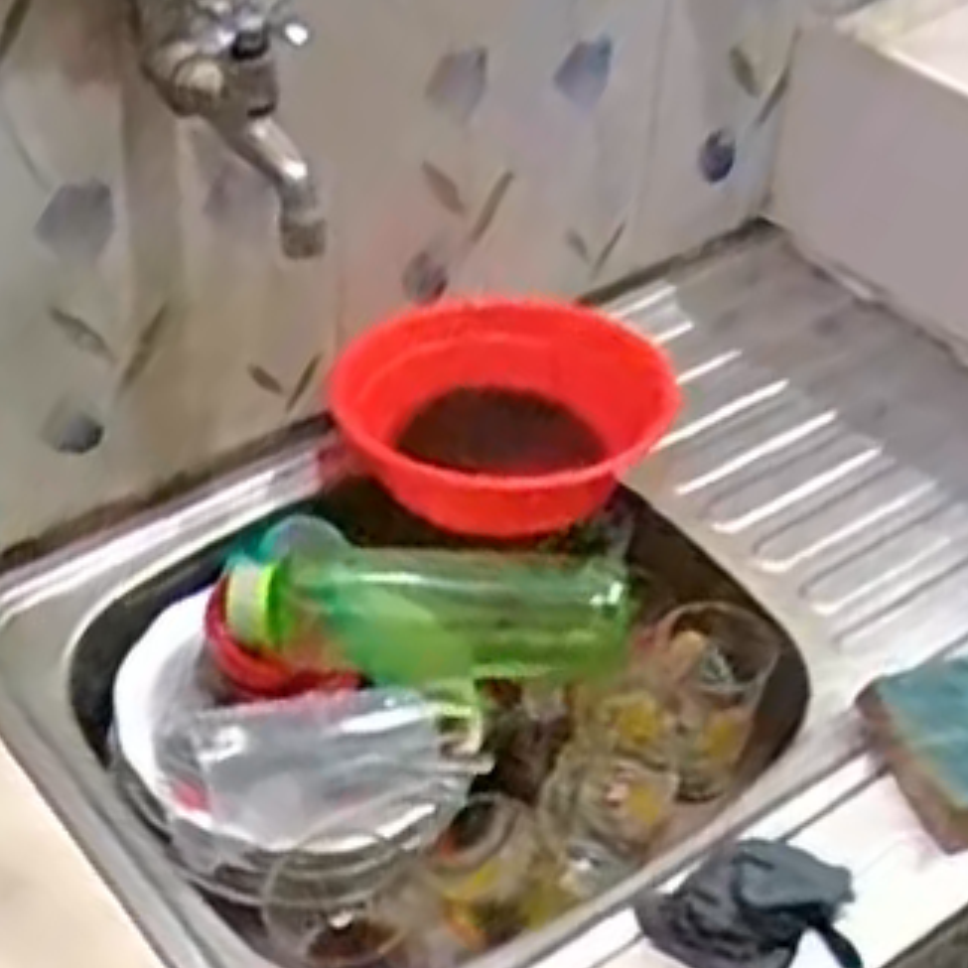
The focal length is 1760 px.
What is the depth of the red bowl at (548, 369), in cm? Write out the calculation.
Edge pixels: (326, 405), (681, 405)
Actual span ~ 21.3 cm
Span in pixels = 681 - 326 = 355 px
Depth = focal length * actual span / span in pixels = 1760 * 21.3 / 355 = 105.6 cm
